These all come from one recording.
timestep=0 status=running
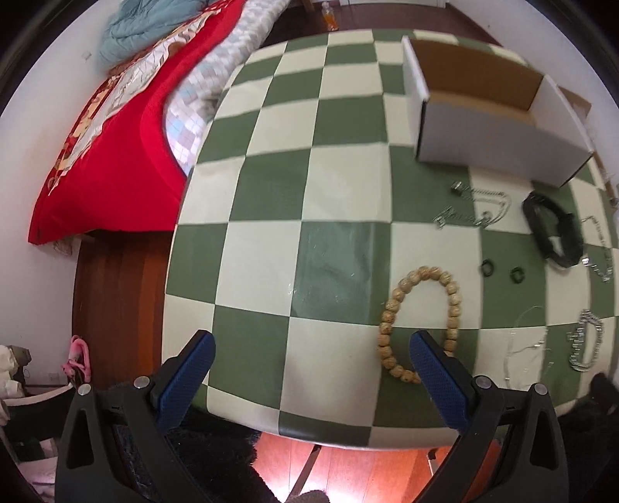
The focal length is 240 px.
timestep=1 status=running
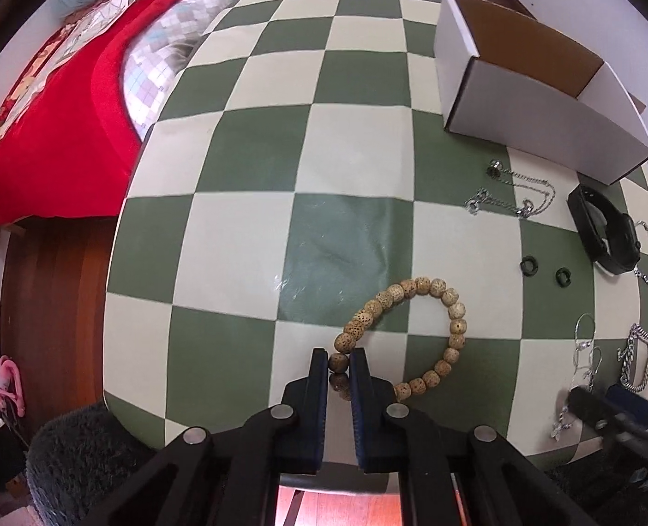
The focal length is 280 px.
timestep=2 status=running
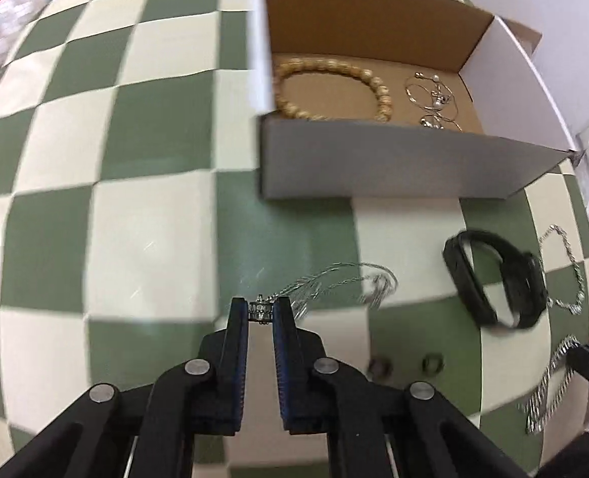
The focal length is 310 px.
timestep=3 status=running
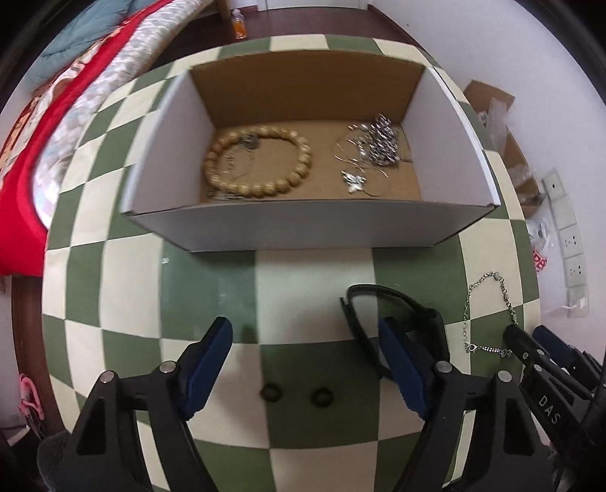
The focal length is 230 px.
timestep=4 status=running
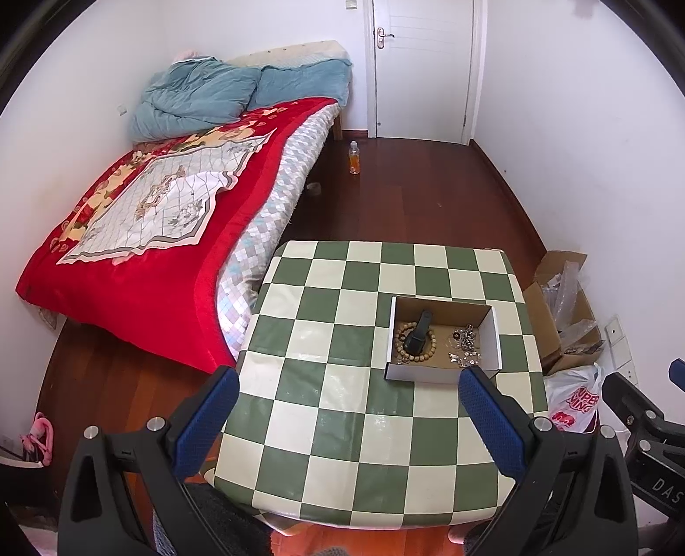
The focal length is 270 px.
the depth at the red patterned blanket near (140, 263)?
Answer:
approx. 0.571 meters
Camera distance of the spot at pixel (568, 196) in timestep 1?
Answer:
approx. 0.154 meters
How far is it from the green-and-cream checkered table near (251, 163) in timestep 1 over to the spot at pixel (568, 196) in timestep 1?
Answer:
approx. 0.243 meters
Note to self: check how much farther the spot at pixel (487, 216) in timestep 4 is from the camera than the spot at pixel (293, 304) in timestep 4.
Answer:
approx. 0.885 meters
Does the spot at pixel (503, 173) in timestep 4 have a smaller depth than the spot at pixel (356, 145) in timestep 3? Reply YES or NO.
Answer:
NO
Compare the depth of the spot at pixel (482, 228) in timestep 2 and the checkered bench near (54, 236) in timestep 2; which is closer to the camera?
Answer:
the checkered bench near (54, 236) in timestep 2
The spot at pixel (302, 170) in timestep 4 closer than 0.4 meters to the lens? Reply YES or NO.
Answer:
NO
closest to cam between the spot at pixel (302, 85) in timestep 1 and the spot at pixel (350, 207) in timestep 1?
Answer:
the spot at pixel (350, 207) in timestep 1
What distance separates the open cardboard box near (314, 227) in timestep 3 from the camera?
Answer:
approx. 0.114 meters
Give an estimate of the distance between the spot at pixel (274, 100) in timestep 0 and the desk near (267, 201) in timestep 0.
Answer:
approx. 0.157 meters
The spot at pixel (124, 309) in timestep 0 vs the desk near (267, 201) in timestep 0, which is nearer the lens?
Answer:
the desk near (267, 201) in timestep 0
